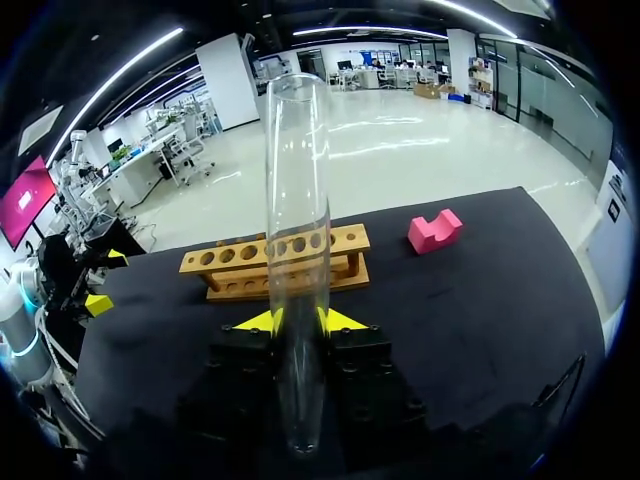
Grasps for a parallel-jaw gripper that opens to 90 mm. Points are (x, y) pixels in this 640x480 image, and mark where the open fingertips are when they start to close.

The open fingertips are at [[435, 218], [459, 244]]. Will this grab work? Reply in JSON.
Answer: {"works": true}

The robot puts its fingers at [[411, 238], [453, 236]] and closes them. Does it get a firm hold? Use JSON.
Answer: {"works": false, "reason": "too_narrow"}

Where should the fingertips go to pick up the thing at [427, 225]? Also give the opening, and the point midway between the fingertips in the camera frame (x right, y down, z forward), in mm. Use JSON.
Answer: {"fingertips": [[428, 221], [446, 249]], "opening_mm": 64, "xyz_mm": [207, 4, 291]}

